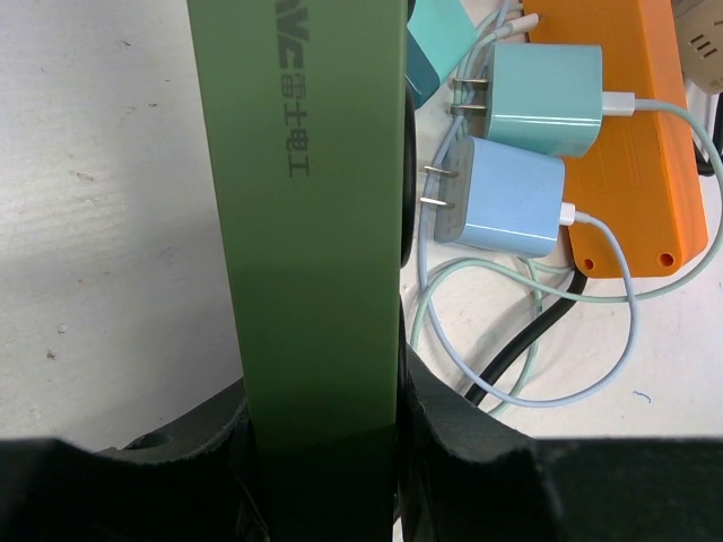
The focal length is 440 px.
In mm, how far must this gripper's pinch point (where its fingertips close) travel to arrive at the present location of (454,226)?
64

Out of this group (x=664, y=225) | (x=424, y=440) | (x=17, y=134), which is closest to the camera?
(x=424, y=440)

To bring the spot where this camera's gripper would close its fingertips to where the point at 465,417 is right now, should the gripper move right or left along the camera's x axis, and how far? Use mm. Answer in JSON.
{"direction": "right", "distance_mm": 27}

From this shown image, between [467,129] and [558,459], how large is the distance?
17.9cm

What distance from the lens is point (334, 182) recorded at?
0.211 ft

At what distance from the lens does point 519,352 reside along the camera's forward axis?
0.21 metres

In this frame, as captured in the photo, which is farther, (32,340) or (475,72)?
(475,72)

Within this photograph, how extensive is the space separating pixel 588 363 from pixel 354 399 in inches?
8.34

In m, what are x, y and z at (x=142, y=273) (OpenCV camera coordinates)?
(-0.066, 0.000, 0.128)

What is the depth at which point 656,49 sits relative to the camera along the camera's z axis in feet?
0.60

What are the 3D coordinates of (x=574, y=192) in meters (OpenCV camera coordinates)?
(0.103, -0.041, 0.220)

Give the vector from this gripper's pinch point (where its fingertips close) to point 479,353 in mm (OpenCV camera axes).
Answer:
(59, 12, 54)

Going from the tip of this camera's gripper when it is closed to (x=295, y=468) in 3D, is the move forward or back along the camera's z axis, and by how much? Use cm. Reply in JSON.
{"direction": "back", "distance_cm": 6.1}

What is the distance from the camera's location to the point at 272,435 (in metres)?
0.08

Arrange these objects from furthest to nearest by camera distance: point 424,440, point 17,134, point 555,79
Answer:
1. point 555,79
2. point 17,134
3. point 424,440

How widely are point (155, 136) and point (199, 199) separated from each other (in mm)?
22

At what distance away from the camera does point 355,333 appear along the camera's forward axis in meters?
0.08

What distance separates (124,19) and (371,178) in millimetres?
110

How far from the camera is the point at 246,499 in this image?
0.08 m

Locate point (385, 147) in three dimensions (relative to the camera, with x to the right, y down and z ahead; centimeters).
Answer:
(0.2, -1.8, 6.3)

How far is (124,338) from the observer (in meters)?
0.13

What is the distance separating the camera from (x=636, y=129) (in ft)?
0.63

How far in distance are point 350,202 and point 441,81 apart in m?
0.11

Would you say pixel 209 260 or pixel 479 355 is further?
pixel 479 355

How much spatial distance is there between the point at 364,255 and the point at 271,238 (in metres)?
0.01

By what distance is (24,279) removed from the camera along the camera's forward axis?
113 millimetres
